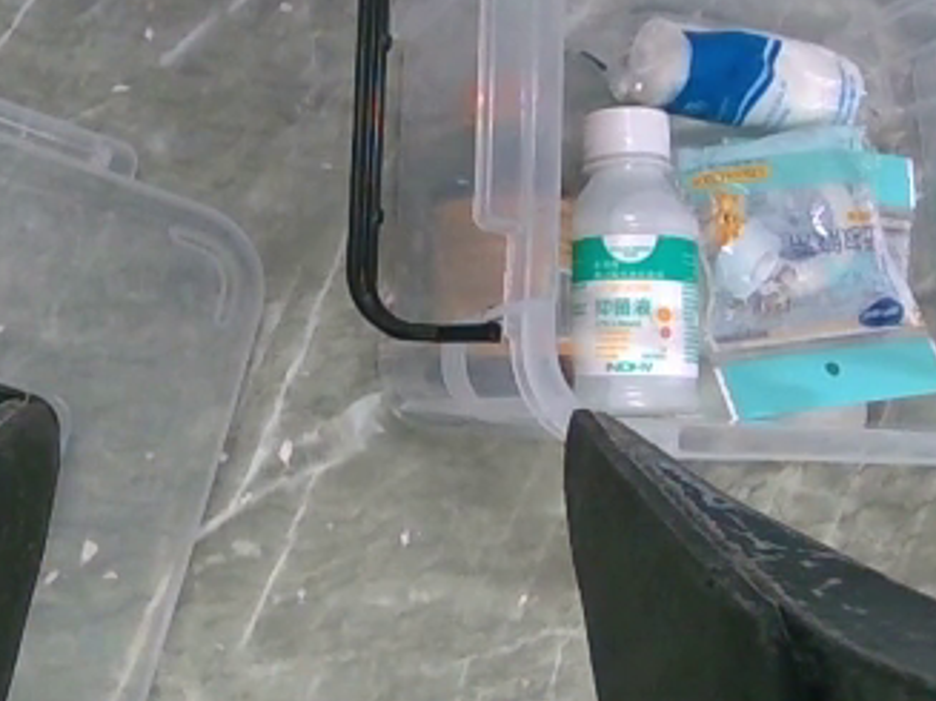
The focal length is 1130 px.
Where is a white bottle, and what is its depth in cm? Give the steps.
Pixel: (745, 78)
Edge pixels: (729, 125), (745, 31)
Apparent span = √((745 − 729)² + (125 − 31)²) = 95 px
Actual span ≈ 3.2 cm
Distance = focal length × actual span / apparent span = 1130 × 3.2 / 95 = 38.1 cm
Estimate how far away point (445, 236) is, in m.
0.380
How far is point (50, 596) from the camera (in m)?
0.331
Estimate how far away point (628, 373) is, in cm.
34.7
